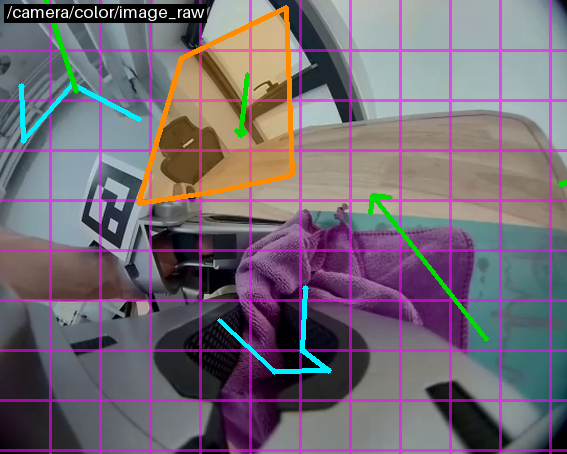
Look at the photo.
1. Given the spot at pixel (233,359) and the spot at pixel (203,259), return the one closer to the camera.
The nearer one is the spot at pixel (233,359).
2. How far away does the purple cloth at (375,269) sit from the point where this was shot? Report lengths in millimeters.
It's about 106 mm away.
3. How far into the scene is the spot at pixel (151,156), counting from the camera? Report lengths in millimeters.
I'd say 1410 mm.
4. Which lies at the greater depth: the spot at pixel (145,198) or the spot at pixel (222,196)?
The spot at pixel (222,196) is the farther one.
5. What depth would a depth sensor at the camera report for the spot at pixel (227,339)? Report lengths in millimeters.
The depth is 76 mm.
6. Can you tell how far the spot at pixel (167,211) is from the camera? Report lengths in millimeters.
Estimated at 102 mm.
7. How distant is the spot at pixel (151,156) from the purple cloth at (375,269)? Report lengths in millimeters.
2269 mm or so.
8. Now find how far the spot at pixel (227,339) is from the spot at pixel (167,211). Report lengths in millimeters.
It comes to 98 mm.
